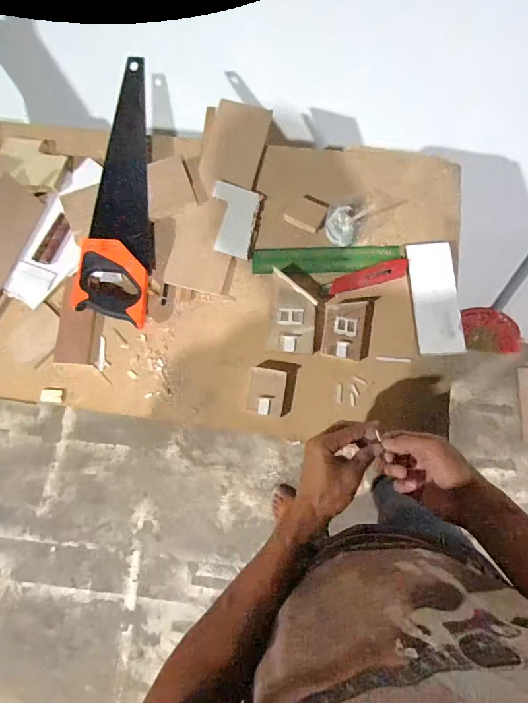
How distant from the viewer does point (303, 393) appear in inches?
24.33

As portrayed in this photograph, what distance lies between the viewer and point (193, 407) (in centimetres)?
61.7

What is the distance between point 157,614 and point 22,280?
1.19 metres

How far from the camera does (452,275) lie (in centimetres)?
63.6

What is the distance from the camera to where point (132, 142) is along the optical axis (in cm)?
66.0

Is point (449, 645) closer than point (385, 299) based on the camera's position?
Yes

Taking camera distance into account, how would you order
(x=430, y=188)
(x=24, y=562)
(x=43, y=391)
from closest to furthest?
(x=43, y=391) < (x=430, y=188) < (x=24, y=562)

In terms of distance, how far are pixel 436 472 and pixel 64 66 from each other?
49.27 inches

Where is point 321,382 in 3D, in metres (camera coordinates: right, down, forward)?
(0.093, 0.050, 0.617)

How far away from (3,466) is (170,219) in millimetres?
1181

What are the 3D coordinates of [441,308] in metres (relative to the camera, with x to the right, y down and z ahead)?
(0.290, -0.069, 0.627)

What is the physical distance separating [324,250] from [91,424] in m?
1.11

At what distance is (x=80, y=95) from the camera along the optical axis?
3.378 ft

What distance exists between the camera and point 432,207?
2.263 feet

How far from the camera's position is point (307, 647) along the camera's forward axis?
277 millimetres

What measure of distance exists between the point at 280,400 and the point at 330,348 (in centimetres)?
11.5

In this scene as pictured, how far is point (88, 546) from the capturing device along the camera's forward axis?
1336 mm

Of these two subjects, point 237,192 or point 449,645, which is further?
point 237,192

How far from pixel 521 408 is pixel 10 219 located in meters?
1.59

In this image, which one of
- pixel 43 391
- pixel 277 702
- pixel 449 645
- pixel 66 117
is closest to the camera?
pixel 277 702

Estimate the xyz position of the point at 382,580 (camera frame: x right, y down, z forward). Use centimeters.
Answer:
(10.4, 20.1, 33.8)

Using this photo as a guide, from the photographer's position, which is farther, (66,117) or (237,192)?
(66,117)

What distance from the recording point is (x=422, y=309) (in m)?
0.63
